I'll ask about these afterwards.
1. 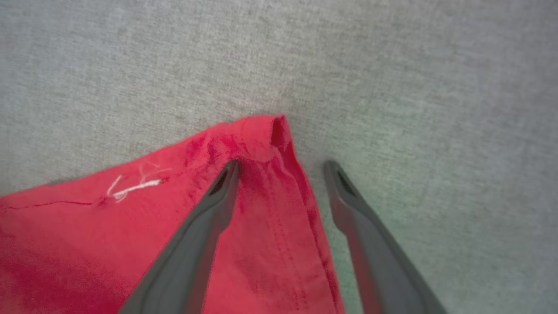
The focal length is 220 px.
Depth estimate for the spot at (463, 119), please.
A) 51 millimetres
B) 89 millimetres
B
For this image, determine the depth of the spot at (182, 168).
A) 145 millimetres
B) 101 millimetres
B
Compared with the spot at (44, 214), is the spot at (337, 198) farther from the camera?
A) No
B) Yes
A
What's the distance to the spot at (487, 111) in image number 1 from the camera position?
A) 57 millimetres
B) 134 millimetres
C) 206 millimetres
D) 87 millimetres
D
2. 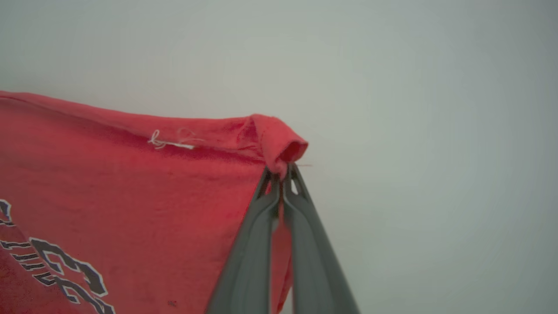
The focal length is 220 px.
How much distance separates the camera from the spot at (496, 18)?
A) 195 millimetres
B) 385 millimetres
A
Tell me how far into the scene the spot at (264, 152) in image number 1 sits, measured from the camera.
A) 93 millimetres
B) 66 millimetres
A
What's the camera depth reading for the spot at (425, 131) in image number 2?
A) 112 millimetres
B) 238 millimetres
B
